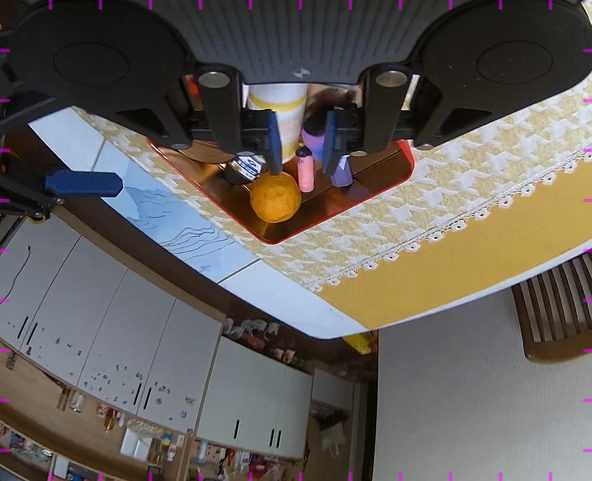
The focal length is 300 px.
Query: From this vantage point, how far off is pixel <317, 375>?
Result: roughly 2.62 metres
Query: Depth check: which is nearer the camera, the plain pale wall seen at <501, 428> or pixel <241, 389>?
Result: the plain pale wall seen at <501, 428>
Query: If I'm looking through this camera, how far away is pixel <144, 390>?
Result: roughly 1.54 metres
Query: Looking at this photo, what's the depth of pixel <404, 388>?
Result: roughly 1.11 metres
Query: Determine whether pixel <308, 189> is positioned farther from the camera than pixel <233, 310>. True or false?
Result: false
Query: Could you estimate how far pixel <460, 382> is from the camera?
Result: roughly 0.94 metres
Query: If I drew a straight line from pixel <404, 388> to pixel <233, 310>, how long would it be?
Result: roughly 1.40 metres
